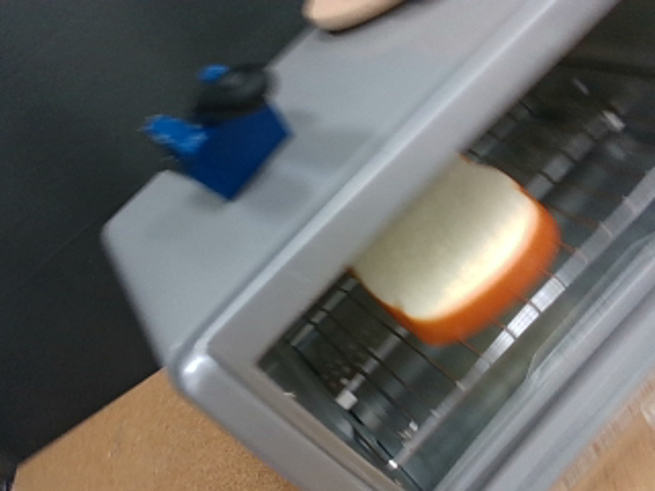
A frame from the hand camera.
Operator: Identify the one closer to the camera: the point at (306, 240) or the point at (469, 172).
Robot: the point at (306, 240)
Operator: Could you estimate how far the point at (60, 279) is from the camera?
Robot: 25.2 in
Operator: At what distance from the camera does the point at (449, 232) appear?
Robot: 13.7 in
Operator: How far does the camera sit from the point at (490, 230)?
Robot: 13.0 in
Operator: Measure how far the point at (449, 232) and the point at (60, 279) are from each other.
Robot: 17.9 in
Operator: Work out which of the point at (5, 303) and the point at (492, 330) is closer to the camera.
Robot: the point at (492, 330)
